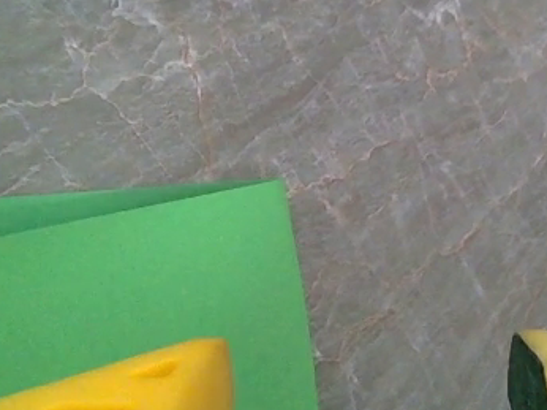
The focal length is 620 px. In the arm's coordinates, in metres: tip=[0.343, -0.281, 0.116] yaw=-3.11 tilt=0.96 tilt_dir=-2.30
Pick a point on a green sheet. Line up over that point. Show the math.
Green sheet: at (40, 306)
Spot straight below the gripper: (119, 321)
Error right in the image: about -0.019 m
Error up in the image: about 0.005 m
Image right, in the arm's axes = (cos(yaw), sin(yaw)) = (cos(-3.11), sin(-3.11)) = (-1.000, -0.032)
Image up, in the arm's axes = (-sin(yaw), cos(yaw)) = (0.032, -1.000)
Move = error right * image right + error up * image up = -0.019 * (-1.000, -0.032) + 0.005 * (0.032, -1.000) = (0.019, -0.004) m
Goal = tip + move = (0.343, -0.281) + (0.019, -0.004) = (0.362, -0.285) m
Length of the move = sqrt(0.019^2 + (-0.004)^2) = 0.019 m
Lined up before the move (within 0.02 m)? 0.019 < 0.02, so yes
